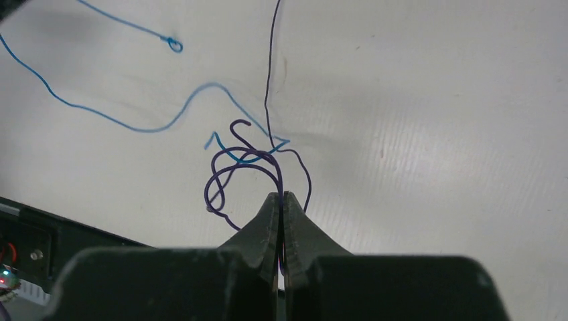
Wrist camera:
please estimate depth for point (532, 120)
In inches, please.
9.6 in
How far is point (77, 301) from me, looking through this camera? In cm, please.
3.0 cm
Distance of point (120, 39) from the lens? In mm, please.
324 mm
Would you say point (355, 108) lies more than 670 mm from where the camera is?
Nope
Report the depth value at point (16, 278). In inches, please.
15.5 in
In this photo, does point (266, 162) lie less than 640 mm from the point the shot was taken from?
Yep
